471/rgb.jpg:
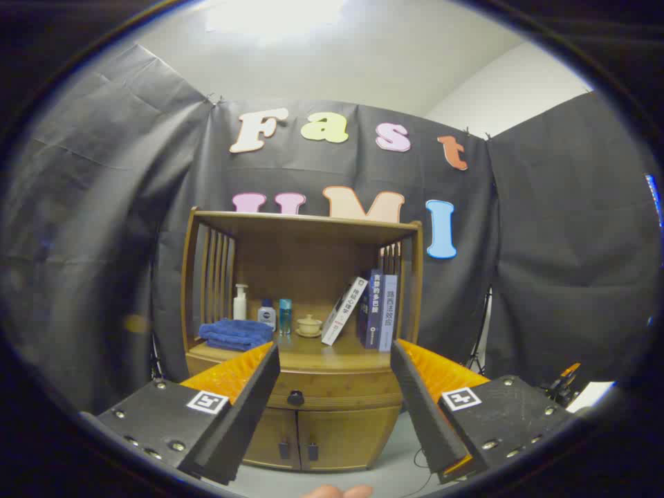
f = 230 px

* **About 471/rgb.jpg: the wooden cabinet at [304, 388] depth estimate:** 409 mm
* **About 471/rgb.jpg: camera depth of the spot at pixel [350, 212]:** 905 mm
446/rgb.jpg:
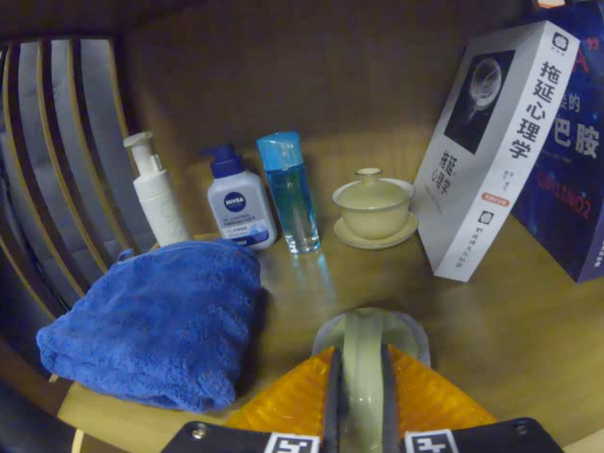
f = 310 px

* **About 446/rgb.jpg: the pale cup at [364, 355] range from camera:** 127 mm
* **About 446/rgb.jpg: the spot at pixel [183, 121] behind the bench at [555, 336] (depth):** 214 mm
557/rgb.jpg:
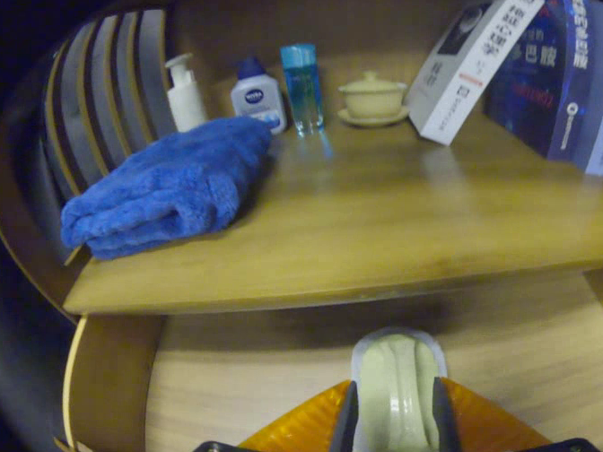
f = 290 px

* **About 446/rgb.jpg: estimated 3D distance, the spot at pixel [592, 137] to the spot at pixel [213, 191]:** 351 mm
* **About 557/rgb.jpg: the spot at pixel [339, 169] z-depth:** 254 mm
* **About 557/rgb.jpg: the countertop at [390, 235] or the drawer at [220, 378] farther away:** The drawer
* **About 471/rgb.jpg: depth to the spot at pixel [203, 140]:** 886 mm
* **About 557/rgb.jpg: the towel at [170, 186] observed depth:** 184 mm
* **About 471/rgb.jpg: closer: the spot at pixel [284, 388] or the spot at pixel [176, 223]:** The spot at pixel [284, 388]
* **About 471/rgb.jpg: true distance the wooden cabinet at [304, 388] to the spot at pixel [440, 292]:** 746 mm
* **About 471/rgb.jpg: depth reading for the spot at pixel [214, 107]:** 952 mm
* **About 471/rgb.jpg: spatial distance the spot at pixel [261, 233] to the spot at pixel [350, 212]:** 389 mm
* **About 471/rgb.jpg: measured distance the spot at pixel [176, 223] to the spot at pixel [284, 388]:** 824 mm
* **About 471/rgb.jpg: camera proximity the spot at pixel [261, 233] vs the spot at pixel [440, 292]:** The spot at pixel [261, 233]
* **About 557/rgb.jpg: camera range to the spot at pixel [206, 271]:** 180 mm
